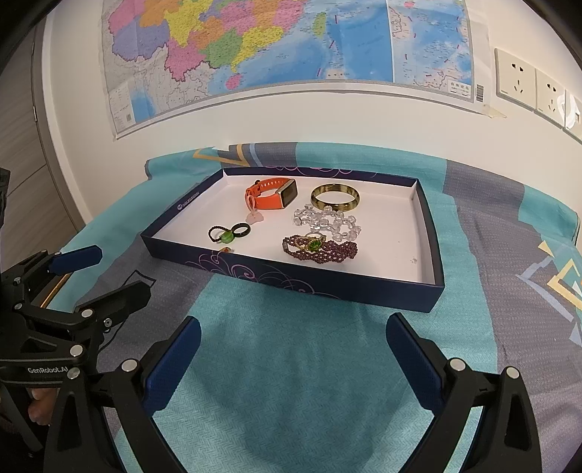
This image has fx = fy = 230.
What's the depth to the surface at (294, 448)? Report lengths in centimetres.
Approx. 8.6 cm.
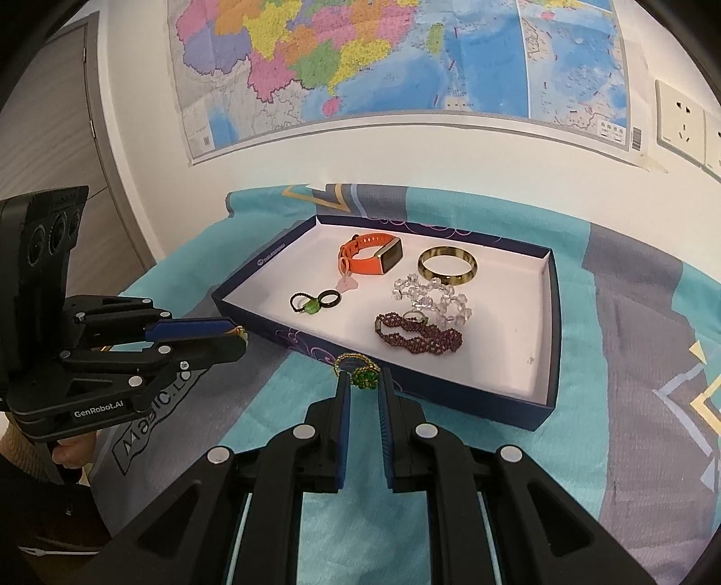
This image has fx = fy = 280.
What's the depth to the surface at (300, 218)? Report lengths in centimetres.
Approx. 45.6 cm.
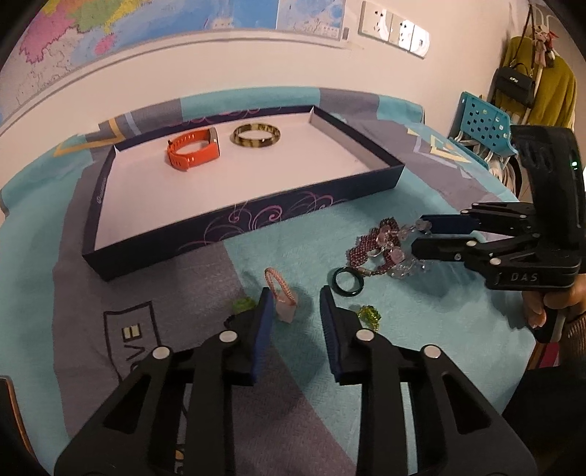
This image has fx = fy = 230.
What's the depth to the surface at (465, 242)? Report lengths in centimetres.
Approx. 12.7 cm.
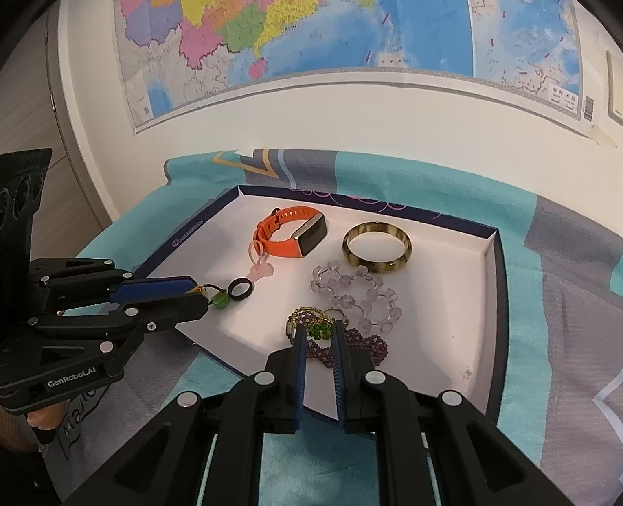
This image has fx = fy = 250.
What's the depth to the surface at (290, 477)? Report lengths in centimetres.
Approx. 9.4 cm.
